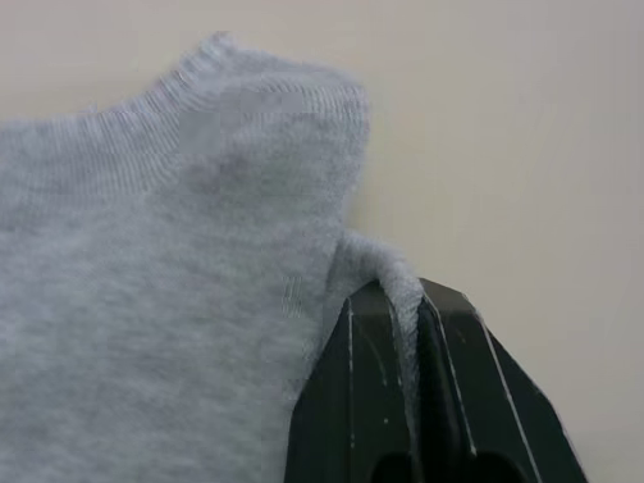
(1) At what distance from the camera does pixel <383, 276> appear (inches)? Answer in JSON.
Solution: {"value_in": 3.2}
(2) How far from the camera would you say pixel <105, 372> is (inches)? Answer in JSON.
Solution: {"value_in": 3.3}
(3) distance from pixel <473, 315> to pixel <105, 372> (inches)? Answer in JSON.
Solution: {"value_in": 2.3}
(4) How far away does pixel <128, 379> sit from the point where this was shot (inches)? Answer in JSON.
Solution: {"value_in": 3.2}
